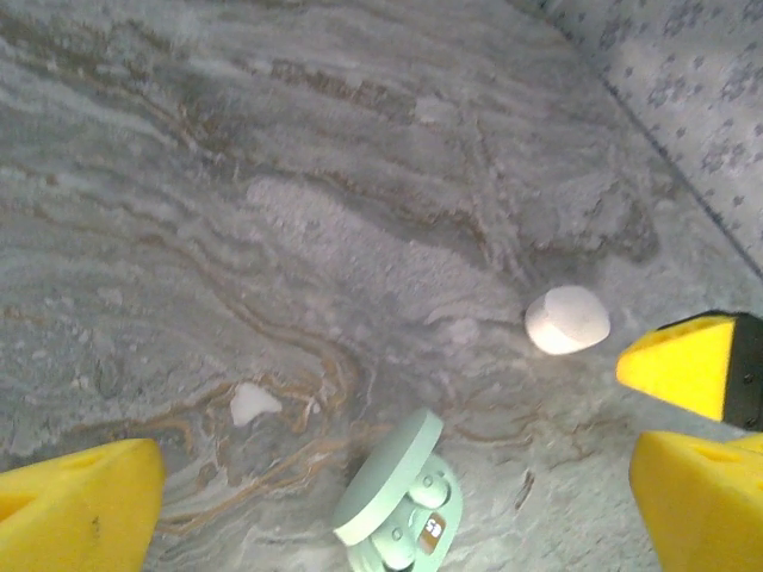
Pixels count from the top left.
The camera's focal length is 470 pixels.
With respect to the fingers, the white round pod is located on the right.
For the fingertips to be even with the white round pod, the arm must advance 7.3 inches.
